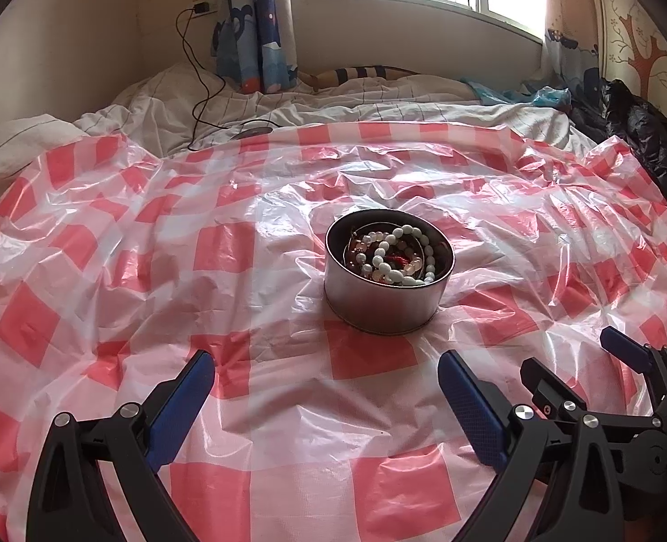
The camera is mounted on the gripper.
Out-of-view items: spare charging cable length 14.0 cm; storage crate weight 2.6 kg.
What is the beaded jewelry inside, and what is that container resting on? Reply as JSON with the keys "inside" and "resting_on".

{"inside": "round metal tin", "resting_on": "red-and-white checked plastic sheet"}

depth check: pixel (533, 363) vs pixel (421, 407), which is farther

Pixel (421, 407)

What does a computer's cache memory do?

Cache memory keeps frequently used data close to the processor so it can be reached faster.

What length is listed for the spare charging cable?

The spare charging cable is listed as 14.0 cm long.

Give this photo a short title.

Beaded Jewelry in a Round Tin

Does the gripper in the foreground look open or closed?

The gripper looks open, with a wide gap between its two blue-padded fingers.

